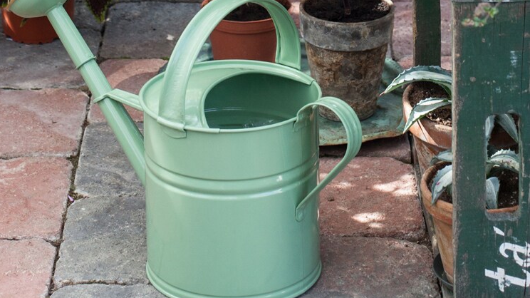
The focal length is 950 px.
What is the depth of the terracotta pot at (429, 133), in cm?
208.6
